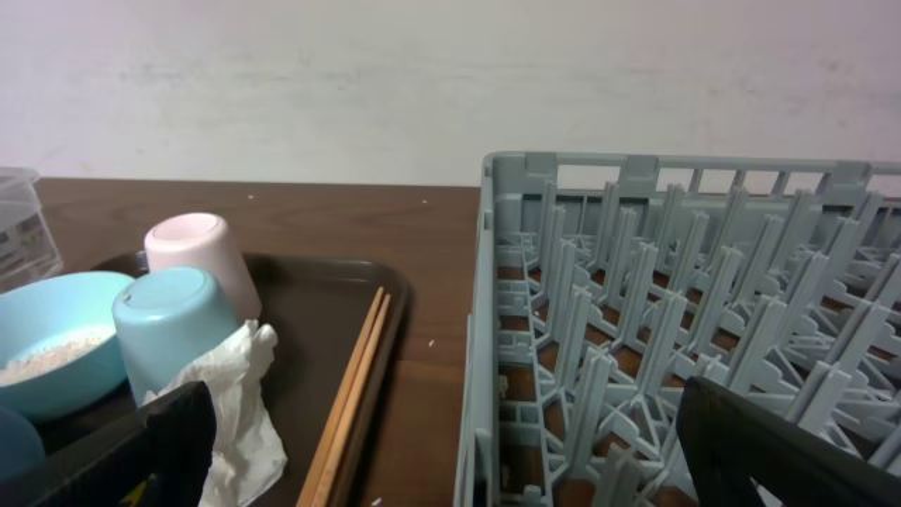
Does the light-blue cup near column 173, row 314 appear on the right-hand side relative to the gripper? nope
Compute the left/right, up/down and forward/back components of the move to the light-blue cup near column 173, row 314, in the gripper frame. 5.9 inches to the left, then 2.5 inches down, then 5.5 inches forward
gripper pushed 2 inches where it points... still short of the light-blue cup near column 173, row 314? yep
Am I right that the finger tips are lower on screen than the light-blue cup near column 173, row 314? yep
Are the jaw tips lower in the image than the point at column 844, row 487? nope
